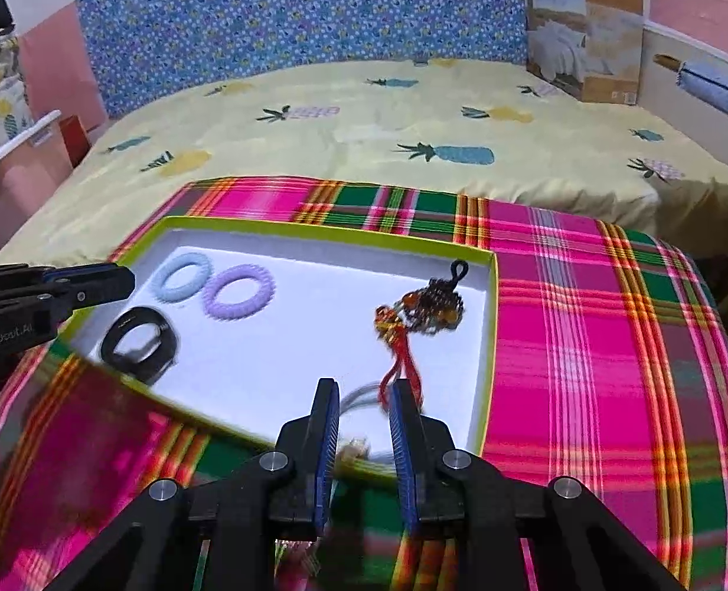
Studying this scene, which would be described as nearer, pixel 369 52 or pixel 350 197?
pixel 350 197

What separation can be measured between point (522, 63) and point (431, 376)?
1543 millimetres

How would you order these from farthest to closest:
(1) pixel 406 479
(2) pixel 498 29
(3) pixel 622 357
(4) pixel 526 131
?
(2) pixel 498 29 > (4) pixel 526 131 > (3) pixel 622 357 > (1) pixel 406 479

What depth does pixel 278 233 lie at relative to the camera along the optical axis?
0.267 metres

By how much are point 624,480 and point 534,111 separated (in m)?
0.929

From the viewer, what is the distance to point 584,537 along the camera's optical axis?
0.161 ft

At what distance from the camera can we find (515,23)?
1.053 metres

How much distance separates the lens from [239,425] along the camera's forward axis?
18.2 cm

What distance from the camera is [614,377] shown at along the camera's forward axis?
18.5cm

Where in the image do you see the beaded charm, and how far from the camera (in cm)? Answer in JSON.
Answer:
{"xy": [438, 305], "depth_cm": 21.5}

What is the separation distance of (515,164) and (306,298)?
18.59 inches

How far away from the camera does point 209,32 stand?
96.2cm

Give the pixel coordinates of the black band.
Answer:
[141,345]

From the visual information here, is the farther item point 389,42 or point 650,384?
point 389,42

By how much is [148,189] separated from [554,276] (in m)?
0.641

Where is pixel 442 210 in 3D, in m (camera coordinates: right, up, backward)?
(0.070, 0.076, -0.313)

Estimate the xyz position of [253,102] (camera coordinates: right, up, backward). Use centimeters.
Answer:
(-31.3, 55.1, -89.6)

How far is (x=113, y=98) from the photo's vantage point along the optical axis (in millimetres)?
1027

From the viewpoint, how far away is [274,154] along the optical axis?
1.999ft
